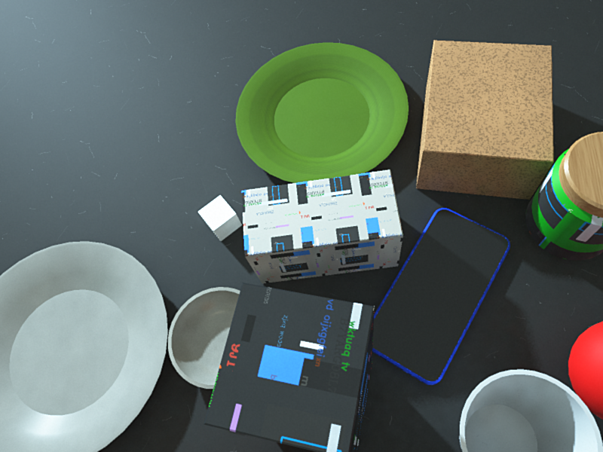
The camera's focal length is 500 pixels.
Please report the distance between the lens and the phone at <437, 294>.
426 millimetres.
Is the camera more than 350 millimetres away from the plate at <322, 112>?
Yes.
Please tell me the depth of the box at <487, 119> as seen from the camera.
422 millimetres.
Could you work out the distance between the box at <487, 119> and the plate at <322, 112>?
170 millimetres.
